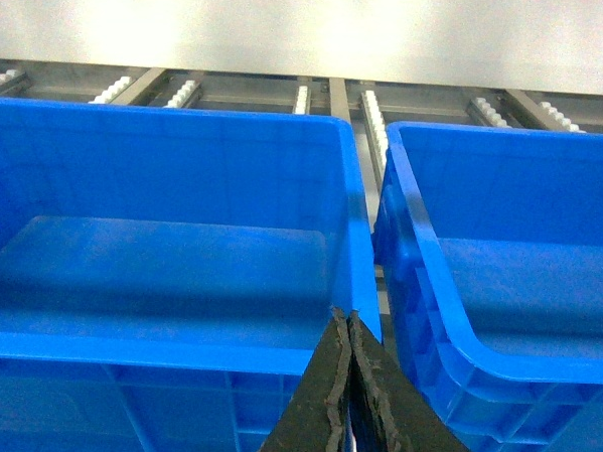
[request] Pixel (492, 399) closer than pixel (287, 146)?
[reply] Yes.
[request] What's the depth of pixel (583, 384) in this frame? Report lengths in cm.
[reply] Around 21.2 centimeters.
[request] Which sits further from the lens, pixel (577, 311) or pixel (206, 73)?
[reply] Pixel (206, 73).
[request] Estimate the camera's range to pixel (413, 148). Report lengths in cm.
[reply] Around 45.9 centimeters.
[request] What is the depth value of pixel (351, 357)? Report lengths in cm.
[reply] Around 8.3 centimeters.
